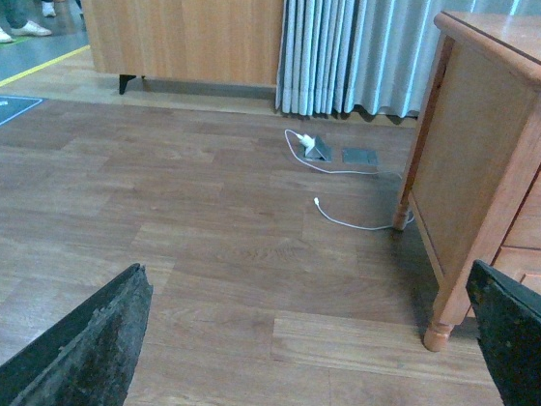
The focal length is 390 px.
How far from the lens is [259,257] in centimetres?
93.4

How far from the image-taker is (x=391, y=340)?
743 millimetres

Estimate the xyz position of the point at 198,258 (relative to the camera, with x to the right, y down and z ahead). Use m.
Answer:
(-0.172, 0.133, 0.922)

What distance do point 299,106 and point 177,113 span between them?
1.735 ft

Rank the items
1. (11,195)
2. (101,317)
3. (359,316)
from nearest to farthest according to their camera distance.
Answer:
(101,317) < (359,316) < (11,195)

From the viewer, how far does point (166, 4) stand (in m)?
1.596

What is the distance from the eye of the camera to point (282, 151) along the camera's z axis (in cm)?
140.5

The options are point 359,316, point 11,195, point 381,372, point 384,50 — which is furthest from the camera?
point 384,50

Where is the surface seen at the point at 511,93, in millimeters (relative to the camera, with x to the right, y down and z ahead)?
(303, -138, 483)

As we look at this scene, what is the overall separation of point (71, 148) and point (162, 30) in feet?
2.219

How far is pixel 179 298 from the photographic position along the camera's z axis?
0.819 meters

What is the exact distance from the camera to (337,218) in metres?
1.078

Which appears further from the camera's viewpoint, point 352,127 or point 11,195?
point 352,127

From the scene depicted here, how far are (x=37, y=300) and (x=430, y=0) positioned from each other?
5.166 ft

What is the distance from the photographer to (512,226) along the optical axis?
0.533 metres

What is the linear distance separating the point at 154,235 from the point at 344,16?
1.098 m

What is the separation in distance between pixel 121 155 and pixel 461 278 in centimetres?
112.8

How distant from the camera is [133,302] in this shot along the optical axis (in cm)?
9.0

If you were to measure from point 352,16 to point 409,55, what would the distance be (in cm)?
28.3

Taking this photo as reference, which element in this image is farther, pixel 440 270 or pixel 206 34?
pixel 206 34

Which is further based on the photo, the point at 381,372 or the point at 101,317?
the point at 381,372

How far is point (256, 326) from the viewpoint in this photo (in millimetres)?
762

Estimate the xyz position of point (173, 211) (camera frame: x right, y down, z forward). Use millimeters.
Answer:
(-271, 23, 1074)
